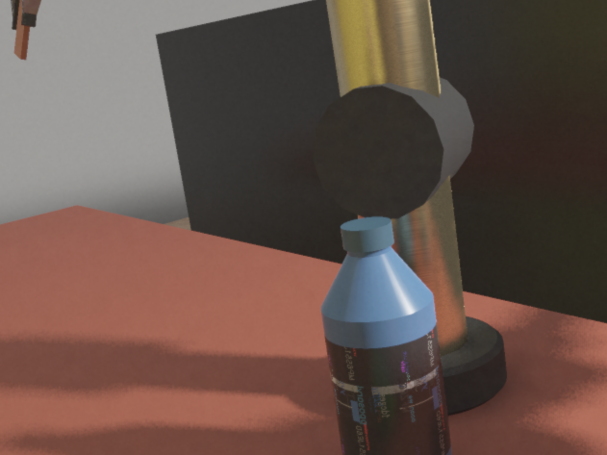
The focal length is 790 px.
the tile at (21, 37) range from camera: 25.7 in
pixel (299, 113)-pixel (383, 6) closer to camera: pixel (383, 6)
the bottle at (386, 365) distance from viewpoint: 17.7 in
